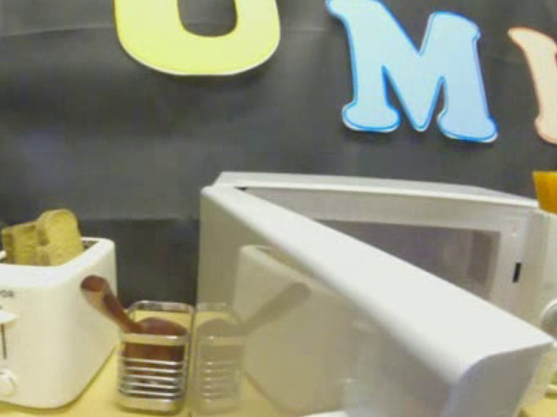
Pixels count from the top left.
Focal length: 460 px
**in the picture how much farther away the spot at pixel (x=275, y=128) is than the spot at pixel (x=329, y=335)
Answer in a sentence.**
Depth difference is 67.7 centimeters.

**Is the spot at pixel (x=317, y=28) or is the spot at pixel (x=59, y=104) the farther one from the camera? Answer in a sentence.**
The farther one is the spot at pixel (x=317, y=28).

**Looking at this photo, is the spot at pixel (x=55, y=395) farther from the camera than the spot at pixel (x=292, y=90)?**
No

